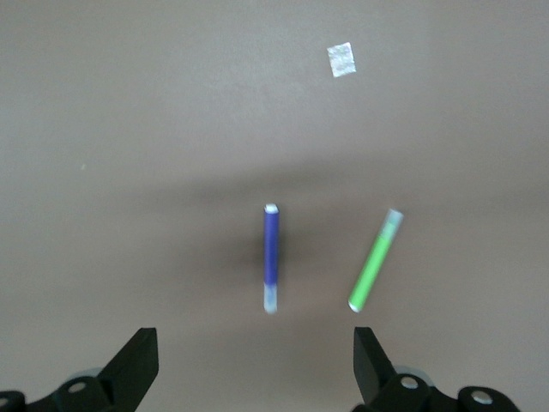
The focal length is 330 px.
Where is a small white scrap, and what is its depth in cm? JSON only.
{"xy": [341, 60], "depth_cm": 34.3}
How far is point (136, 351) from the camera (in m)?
0.129
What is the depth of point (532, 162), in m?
0.376
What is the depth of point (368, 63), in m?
0.345
